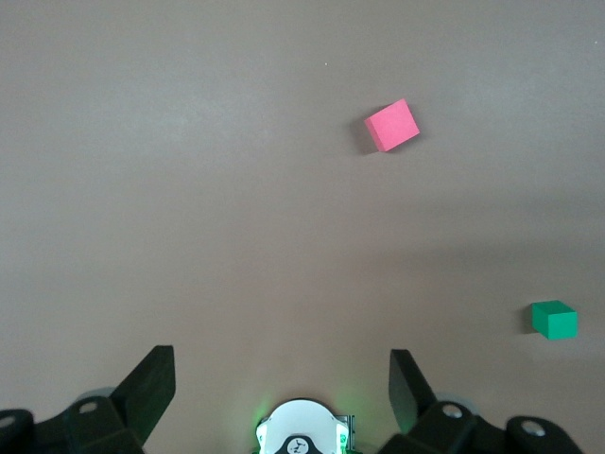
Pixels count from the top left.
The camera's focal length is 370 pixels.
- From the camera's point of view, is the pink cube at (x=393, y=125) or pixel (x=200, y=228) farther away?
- Pixel (x=200, y=228)
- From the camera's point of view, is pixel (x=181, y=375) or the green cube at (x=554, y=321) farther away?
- Pixel (x=181, y=375)
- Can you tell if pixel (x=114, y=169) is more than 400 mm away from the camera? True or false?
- True
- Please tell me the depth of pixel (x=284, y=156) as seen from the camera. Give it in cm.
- 63.9 cm
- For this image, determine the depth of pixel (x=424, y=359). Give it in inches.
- 28.2 in
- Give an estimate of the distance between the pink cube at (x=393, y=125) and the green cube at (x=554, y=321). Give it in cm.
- 44.8 cm
